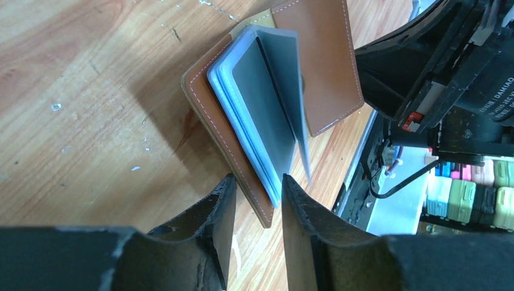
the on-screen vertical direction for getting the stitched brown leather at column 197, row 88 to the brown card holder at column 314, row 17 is up
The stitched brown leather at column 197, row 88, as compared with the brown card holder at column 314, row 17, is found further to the left in the image.
